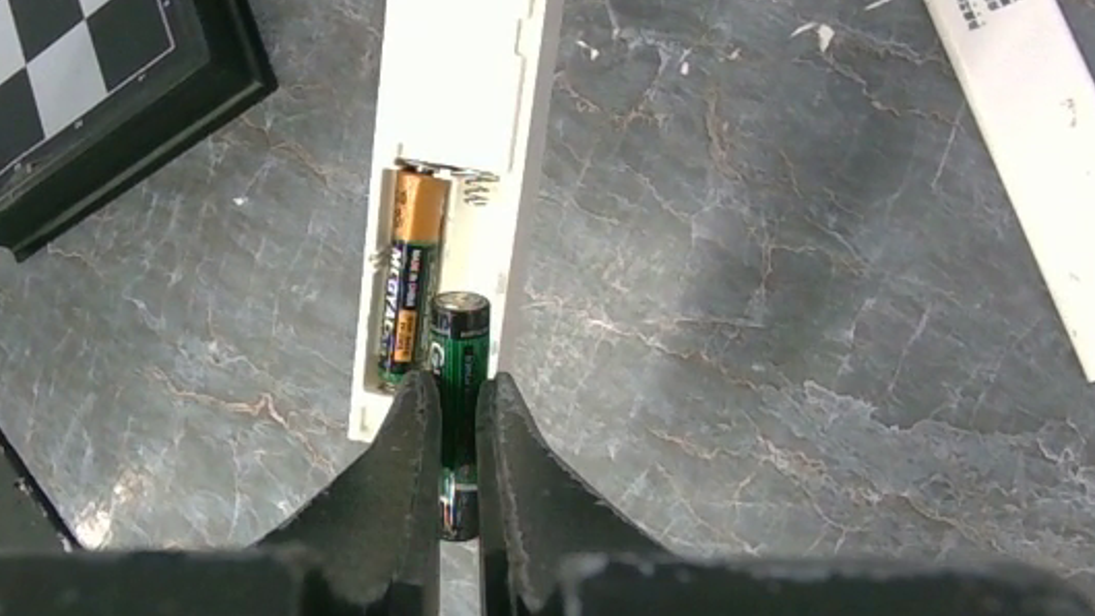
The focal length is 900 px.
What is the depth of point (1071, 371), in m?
0.234
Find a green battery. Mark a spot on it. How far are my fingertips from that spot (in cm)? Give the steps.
Where the fingertips would meet: at (463, 389), depth ≈ 15.0 cm
Green battery: at (461, 306), depth ≈ 14.5 cm
Forward = object depth - fingertip depth = 14.5 - 15.0 = -0.5 cm
Right of the fingertips ≈ 0.0 cm
Down from the fingertips ≈ -1.4 cm
Straight-line distance = sqrt(forward^2 + right^2 + down^2) = sqrt((-0.5)^2 + 0.0^2 + (-1.4)^2) = 1.5 cm
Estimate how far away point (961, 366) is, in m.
0.245
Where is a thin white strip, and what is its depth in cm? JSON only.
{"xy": [1093, 234], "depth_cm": 23.2}
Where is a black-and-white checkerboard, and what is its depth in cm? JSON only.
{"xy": [29, 32], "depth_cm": 36.2}
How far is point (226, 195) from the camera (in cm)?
36.0
